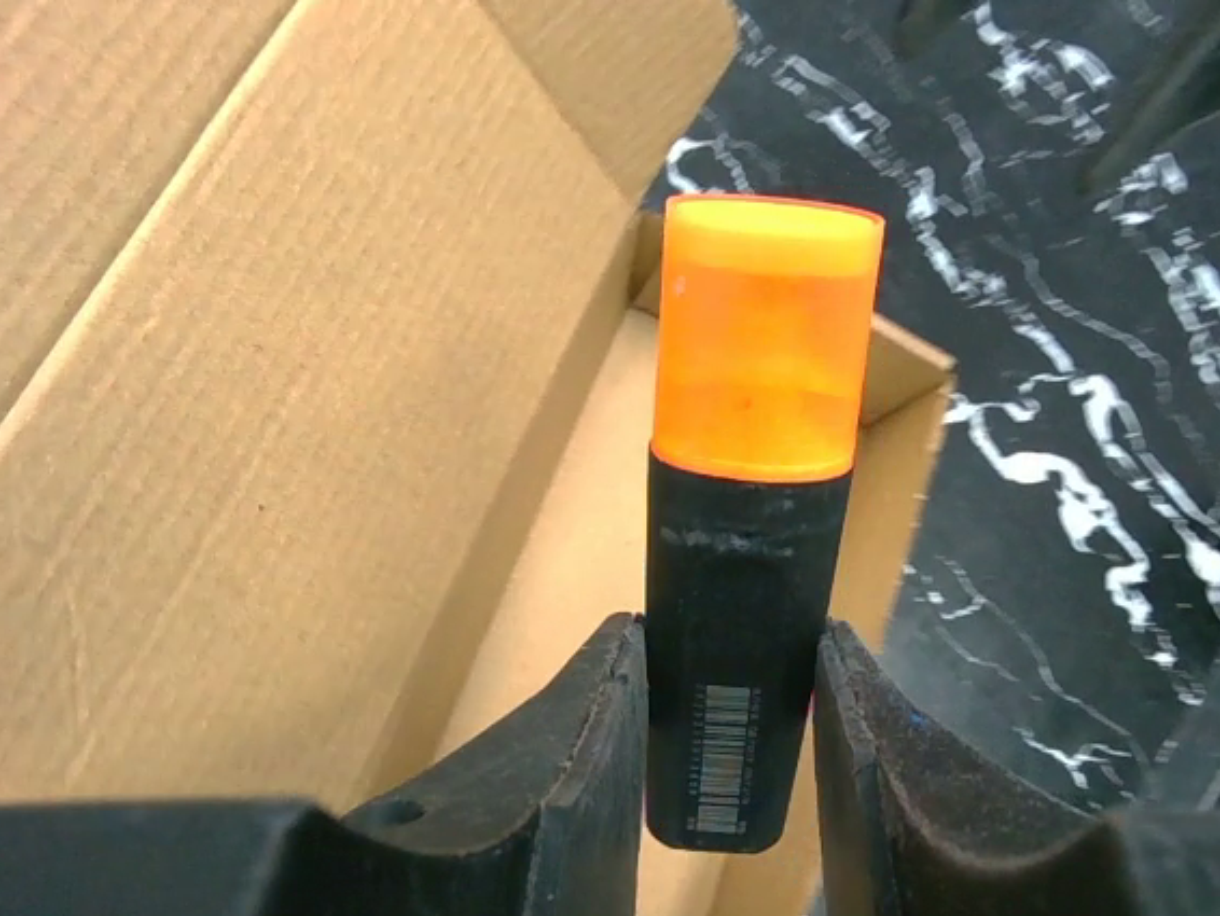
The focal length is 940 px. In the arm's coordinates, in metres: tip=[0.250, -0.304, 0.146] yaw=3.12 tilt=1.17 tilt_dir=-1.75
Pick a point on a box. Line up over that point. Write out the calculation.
Box: pixel (246, 248)
Going straight down, the gripper lands at: (731, 636)
Offset right in the image ≈ -0.081 m
Offset up in the image ≈ 0.066 m
Image right, in the arm's axes = (cos(yaw), sin(yaw)) = (cos(3.12), sin(3.12)) = (-1.000, 0.022)
Image up, in the arm's axes = (-sin(yaw), cos(yaw)) = (-0.022, -1.000)
Move = offset right × image right + offset up × image up = -0.081 × (-1.000, 0.022) + 0.066 × (-0.022, -1.000) = (0.080, -0.068) m
Target = tip + move = (0.250, -0.304) + (0.080, -0.068) = (0.330, -0.372) m
Length of the move = √(0.080² + (-0.068)²) = 0.105 m
Lined up to begin with (within 0.02 m)? 0.105 ≥ 0.02, so no
